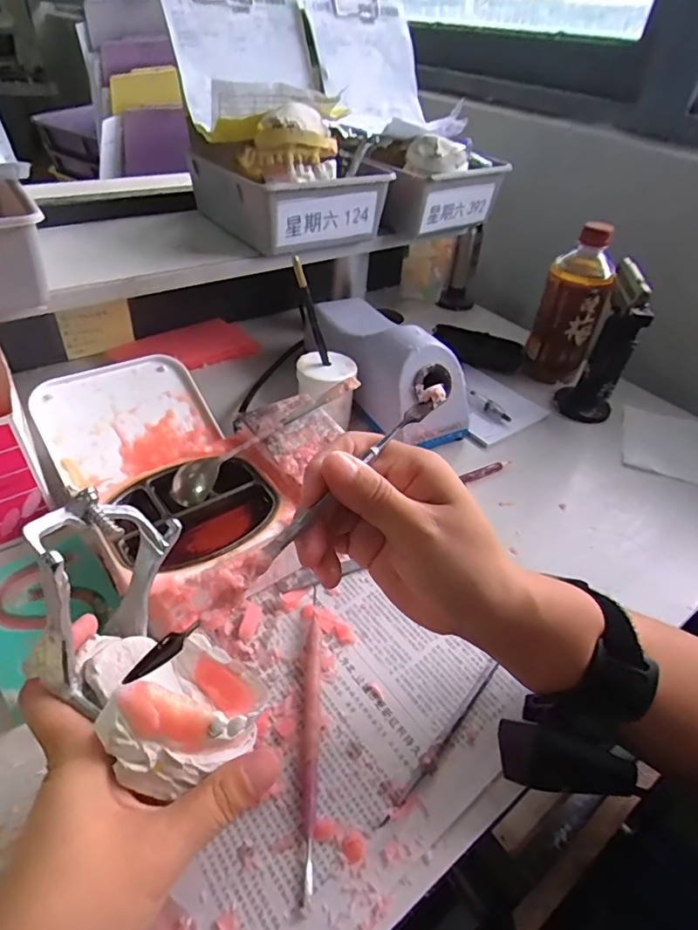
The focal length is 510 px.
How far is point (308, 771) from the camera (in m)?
0.293
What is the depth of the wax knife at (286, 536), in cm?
22.7
